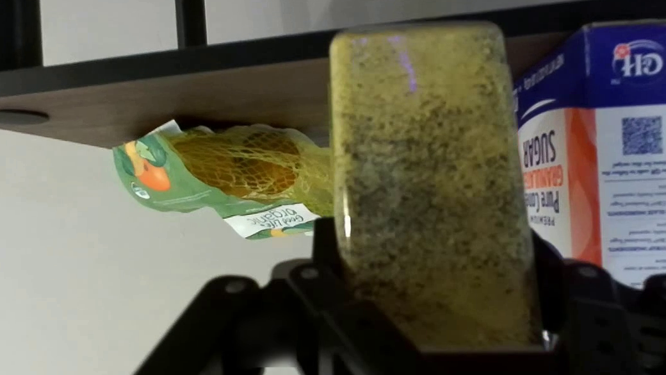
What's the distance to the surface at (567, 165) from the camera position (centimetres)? 19.4 cm.
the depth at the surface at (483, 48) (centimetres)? 14.3 cm.
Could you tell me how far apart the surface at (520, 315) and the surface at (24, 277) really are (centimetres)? 74.1 cm.
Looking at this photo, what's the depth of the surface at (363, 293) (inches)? 5.1 in.
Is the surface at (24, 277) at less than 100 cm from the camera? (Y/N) Y.
